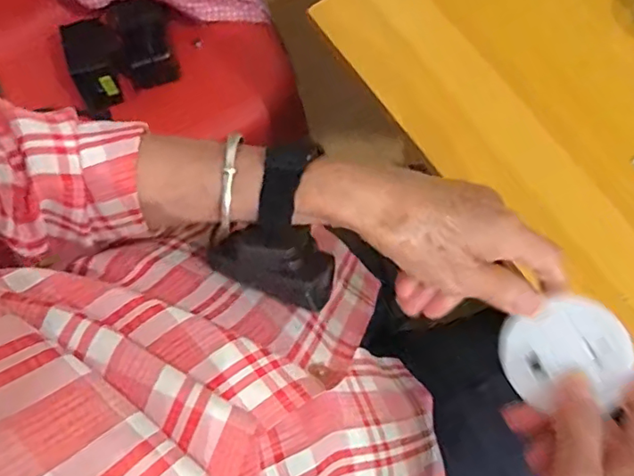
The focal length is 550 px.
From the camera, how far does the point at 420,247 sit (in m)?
0.28

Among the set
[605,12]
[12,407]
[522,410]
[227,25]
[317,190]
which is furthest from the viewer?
[227,25]

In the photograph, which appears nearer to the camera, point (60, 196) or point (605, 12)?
point (60, 196)

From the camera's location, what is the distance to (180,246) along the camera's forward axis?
34.5 centimetres

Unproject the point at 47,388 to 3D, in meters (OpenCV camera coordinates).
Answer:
(-0.088, 0.049, 0.178)

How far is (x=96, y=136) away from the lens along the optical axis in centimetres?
29.7

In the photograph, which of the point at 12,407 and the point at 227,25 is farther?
the point at 227,25

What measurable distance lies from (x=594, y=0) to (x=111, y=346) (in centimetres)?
50.9

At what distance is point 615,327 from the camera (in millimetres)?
311

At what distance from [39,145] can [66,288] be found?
78 mm

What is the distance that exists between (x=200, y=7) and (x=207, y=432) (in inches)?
23.01

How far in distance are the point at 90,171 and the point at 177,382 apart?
130 millimetres

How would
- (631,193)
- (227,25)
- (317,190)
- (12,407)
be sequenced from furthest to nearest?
(227,25) → (631,193) → (317,190) → (12,407)

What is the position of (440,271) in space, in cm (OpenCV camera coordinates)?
(6.5, 1.8, 28.9)

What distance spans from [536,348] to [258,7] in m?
0.58

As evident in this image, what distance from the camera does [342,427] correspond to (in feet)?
0.99

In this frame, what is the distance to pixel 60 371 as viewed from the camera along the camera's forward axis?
18.6 centimetres

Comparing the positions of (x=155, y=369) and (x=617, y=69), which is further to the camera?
(x=617, y=69)

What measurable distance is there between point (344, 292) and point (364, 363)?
2.11 inches

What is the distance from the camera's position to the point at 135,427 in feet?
0.61

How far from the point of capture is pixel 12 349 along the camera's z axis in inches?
7.09

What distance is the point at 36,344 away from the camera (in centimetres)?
18.7

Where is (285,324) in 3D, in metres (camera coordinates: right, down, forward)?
(-0.018, 0.050, 0.317)
